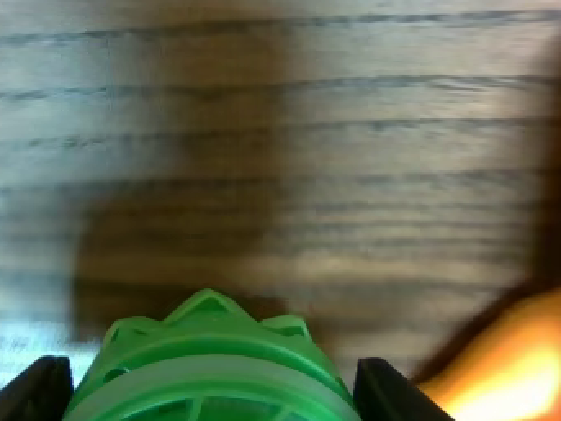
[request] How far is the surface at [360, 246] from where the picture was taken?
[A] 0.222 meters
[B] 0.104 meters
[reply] B
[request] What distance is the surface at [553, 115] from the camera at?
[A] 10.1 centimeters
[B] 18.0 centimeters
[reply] A
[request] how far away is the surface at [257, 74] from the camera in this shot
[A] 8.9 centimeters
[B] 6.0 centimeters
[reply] A
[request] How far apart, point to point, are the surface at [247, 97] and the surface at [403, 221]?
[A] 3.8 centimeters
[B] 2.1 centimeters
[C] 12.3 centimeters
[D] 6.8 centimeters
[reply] A
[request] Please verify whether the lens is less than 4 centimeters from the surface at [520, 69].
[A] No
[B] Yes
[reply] A
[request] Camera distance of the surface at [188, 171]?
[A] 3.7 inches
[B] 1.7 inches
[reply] A
